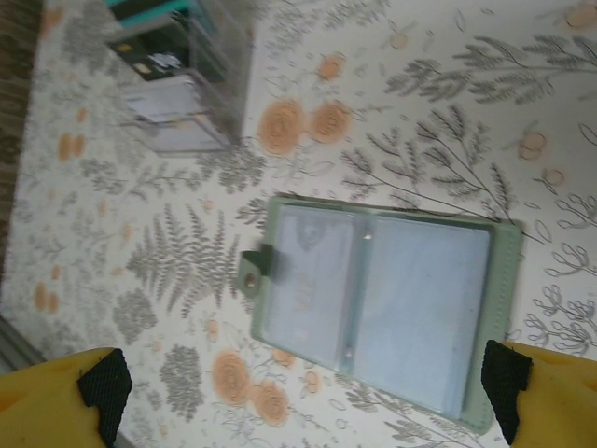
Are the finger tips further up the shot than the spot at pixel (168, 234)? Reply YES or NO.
NO.

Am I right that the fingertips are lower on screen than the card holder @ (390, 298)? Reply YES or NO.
YES.

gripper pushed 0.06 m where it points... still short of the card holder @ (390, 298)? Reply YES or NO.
YES

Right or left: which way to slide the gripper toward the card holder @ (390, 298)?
For the card holder @ (390, 298), it's right.

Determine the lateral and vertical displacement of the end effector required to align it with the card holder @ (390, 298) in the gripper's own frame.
Move 0.050 m right and 0.053 m down.

